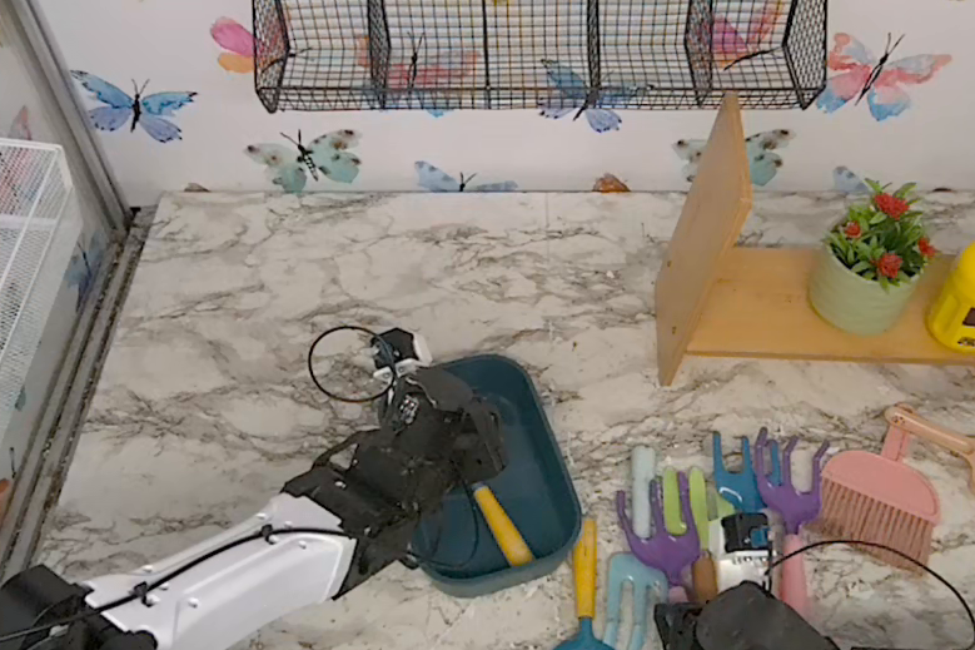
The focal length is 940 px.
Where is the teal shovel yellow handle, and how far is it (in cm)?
(516, 551), 91.3 cm
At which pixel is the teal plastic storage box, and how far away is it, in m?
(538, 489), 0.966 m
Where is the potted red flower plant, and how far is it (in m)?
(874, 258), 0.921 m
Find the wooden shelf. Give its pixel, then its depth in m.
(719, 298), 1.047 m
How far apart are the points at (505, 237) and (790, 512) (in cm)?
48.8
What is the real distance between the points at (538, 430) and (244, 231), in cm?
50.2
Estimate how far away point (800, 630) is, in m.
0.65
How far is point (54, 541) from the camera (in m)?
0.95
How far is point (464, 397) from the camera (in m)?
0.70
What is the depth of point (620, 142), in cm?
119.6
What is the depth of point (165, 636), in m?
0.47
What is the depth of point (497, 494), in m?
0.95
